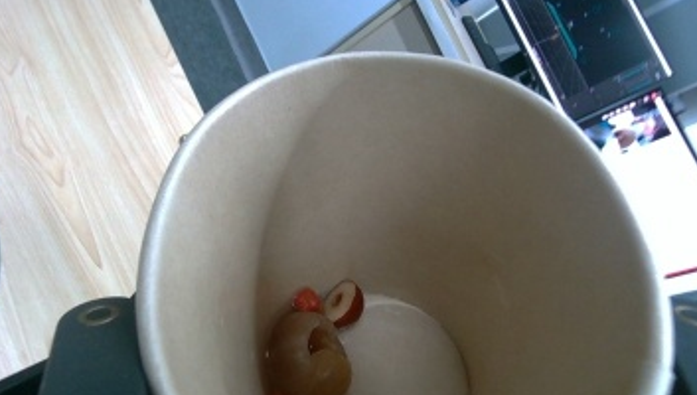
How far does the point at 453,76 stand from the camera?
0.089 m

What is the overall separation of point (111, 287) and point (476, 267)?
0.315 m

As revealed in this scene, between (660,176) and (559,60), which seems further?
(559,60)

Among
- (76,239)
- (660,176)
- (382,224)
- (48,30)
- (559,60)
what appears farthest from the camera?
(559,60)

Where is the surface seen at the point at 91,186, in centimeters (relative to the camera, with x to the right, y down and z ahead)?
(-21.5, -0.9, 34.9)

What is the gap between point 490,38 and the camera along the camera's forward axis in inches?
75.32

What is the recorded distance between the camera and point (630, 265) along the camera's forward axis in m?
0.069

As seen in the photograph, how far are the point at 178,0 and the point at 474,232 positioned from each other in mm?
1673

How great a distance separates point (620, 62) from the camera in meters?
1.549

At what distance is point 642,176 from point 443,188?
1736 mm

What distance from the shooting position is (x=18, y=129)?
0.320m

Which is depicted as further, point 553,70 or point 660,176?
point 553,70

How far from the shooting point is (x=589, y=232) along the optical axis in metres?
0.077

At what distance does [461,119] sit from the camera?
9.3 cm

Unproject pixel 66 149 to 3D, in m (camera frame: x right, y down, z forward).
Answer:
(-0.233, -0.040, 0.343)

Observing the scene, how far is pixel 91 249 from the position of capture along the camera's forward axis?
329mm

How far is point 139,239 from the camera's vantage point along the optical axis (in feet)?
1.198

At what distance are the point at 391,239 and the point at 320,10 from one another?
153.0 cm

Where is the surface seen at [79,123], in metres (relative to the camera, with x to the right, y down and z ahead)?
(-0.235, -0.065, 0.363)

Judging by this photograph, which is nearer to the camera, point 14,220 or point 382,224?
point 382,224

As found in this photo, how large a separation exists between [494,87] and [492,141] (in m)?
0.011

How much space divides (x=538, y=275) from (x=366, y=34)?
147.9 centimetres

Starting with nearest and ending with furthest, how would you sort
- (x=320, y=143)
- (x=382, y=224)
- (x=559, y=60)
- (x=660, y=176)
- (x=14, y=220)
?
(x=320, y=143), (x=382, y=224), (x=14, y=220), (x=660, y=176), (x=559, y=60)
